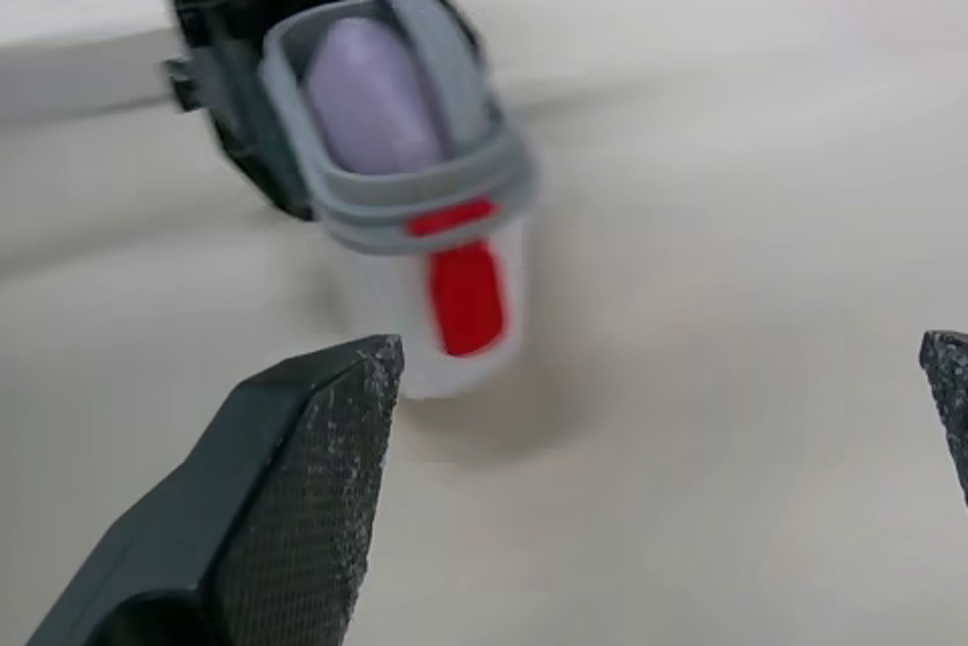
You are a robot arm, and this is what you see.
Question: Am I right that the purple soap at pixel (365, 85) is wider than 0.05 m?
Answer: no

